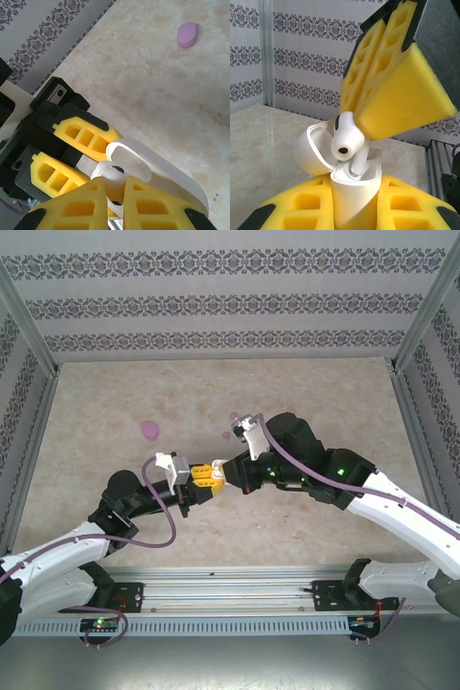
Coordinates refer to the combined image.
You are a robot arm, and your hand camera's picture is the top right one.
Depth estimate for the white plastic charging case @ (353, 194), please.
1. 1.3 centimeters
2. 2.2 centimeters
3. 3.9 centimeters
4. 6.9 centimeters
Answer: 4
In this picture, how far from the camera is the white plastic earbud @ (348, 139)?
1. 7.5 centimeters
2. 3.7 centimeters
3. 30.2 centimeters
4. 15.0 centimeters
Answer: 1
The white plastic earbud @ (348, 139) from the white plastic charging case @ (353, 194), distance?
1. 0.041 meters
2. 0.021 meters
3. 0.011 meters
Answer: 2
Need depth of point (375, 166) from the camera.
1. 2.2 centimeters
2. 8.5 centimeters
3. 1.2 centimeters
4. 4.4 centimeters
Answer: 2
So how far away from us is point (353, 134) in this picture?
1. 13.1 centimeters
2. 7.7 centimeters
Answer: 2
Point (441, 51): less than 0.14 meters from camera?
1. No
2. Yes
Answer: 2
